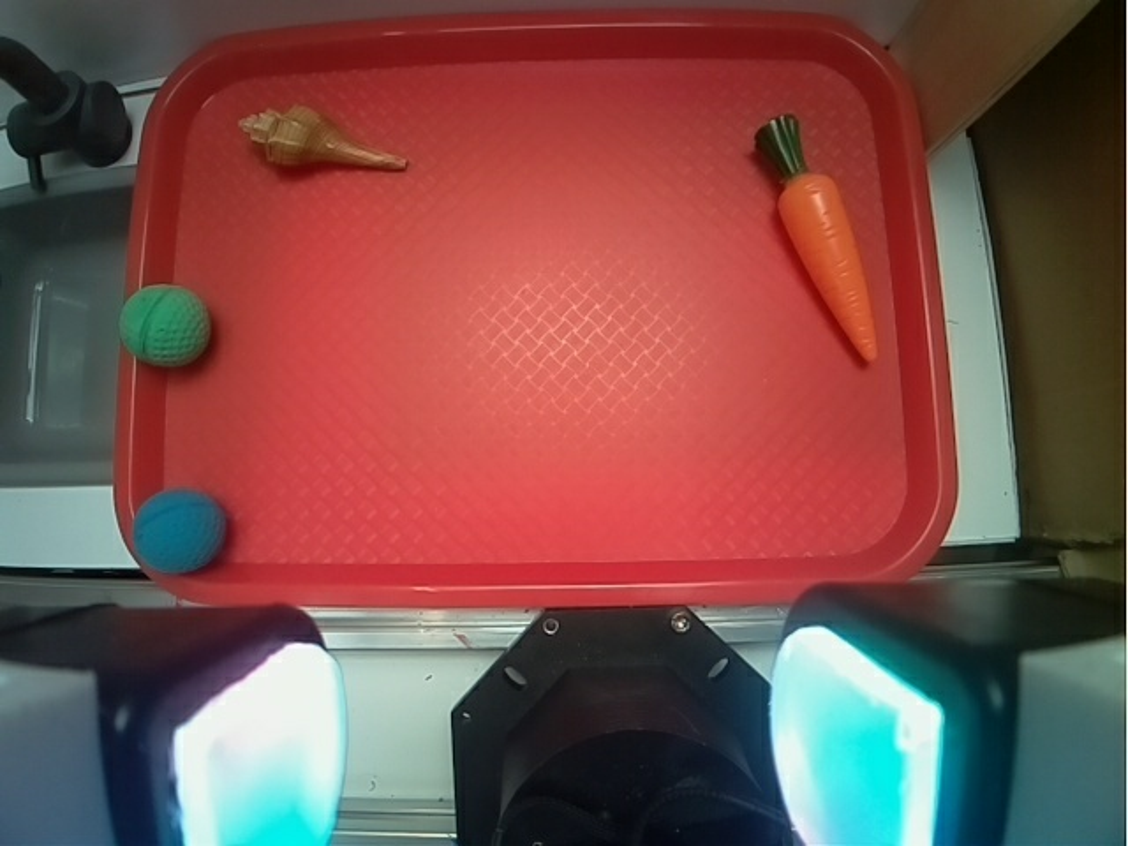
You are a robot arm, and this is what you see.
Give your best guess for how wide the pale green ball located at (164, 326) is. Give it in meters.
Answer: 0.045 m
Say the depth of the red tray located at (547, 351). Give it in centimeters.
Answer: 31.3 cm
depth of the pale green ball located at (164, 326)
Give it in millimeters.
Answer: 292 mm
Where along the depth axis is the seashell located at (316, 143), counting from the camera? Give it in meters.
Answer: 0.315 m
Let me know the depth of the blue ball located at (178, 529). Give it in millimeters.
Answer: 281 mm
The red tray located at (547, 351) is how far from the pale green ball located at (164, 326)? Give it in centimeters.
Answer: 20.0 cm
